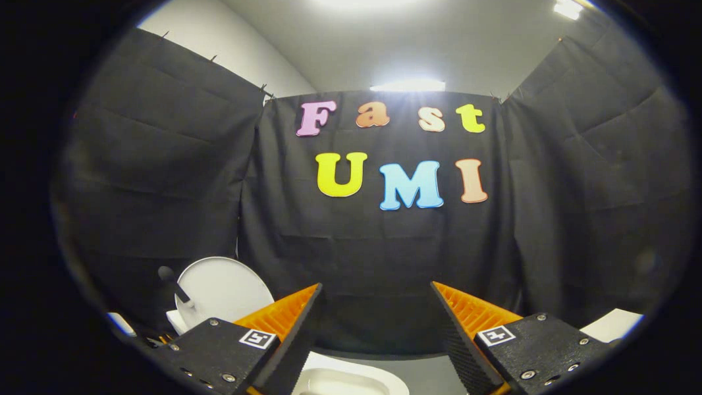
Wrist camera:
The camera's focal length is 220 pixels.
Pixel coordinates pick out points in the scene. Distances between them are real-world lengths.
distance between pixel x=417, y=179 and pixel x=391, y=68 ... 206 centimetres
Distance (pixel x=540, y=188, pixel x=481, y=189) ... 35 centimetres
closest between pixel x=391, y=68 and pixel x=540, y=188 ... pixel x=540, y=188
